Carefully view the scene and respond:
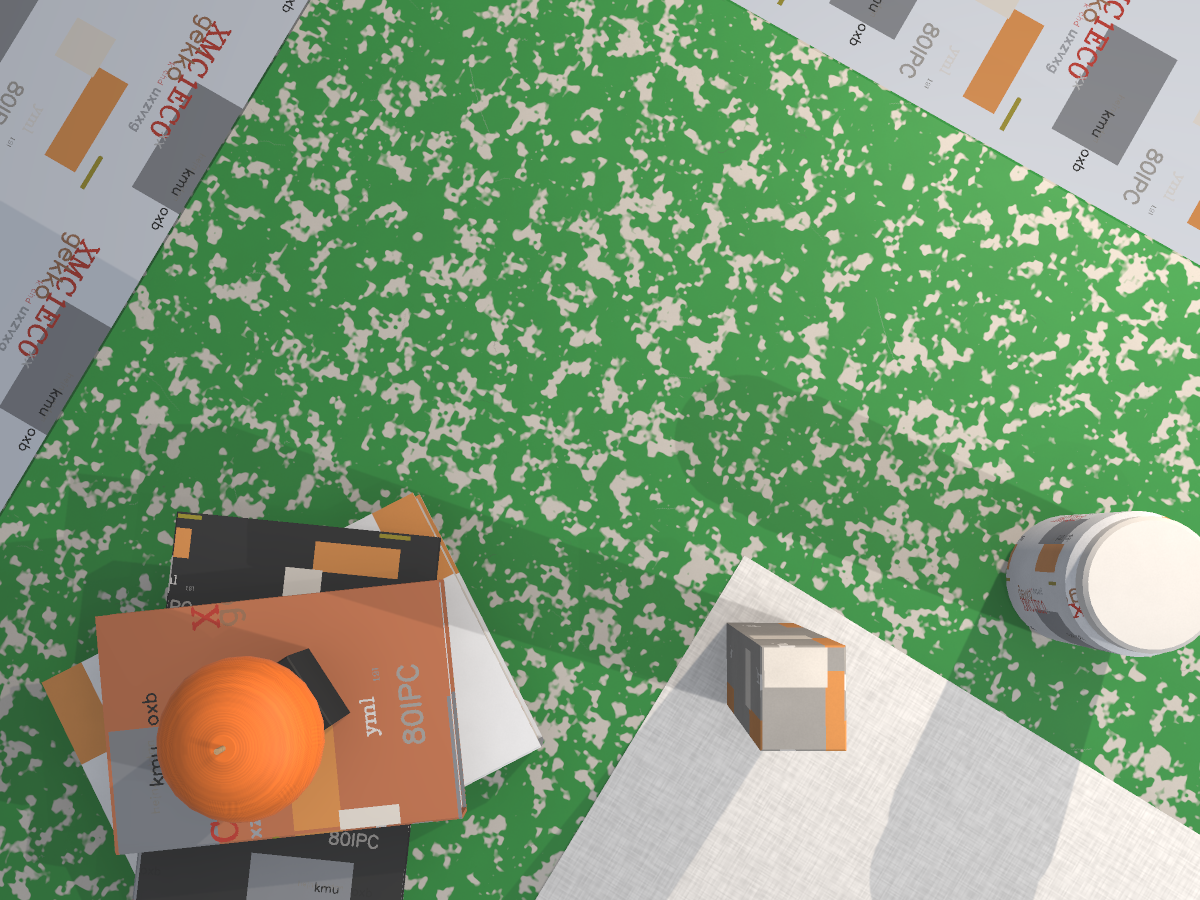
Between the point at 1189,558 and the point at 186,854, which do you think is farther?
the point at 186,854

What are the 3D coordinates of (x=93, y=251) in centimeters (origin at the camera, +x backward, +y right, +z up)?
(-153.8, -49.8, 19.5)

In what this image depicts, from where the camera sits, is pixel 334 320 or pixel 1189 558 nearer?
pixel 1189 558

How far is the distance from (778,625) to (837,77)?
30.4cm

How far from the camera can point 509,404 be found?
2.813 ft

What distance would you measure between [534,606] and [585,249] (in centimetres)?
19.8

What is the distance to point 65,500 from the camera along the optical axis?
2.808 feet

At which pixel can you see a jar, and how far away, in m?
(1109, 581), 0.714 m

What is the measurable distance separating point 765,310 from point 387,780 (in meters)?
0.321

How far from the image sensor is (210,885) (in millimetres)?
802

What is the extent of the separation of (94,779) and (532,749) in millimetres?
229

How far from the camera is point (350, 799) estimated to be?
2.560ft

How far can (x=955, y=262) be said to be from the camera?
0.860 metres

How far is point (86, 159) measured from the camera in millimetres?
1544

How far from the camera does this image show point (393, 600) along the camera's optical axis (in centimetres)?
78.6

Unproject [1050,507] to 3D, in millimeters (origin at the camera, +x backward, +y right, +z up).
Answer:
(-852, 245, -31)

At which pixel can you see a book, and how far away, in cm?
[364, 751], 78.2 cm

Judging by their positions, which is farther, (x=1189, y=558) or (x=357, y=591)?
(x=357, y=591)

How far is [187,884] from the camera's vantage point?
80.3 centimetres
